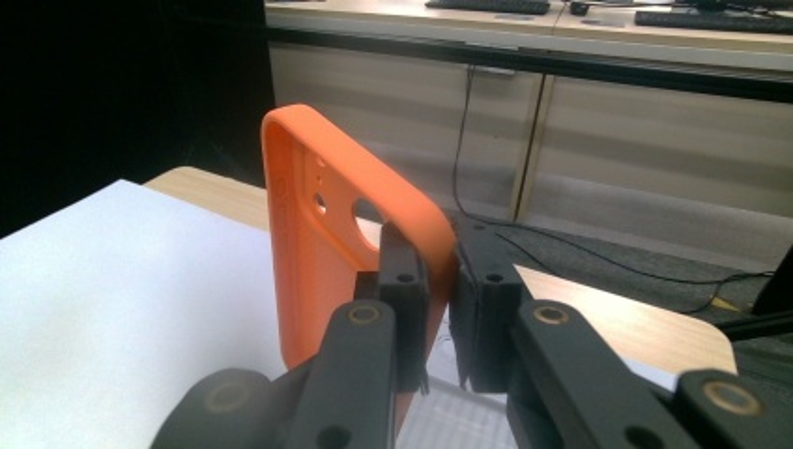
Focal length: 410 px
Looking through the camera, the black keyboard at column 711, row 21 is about 1.14 m away.
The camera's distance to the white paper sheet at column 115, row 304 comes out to 0.41 m.
